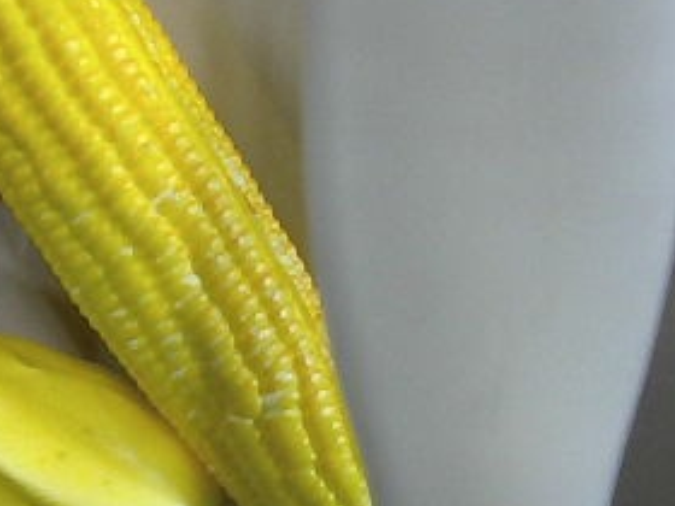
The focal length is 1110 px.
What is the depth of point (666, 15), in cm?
11.6
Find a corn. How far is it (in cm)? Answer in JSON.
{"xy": [61, 80], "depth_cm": 24.3}
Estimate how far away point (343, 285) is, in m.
0.127
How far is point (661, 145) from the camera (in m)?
0.119
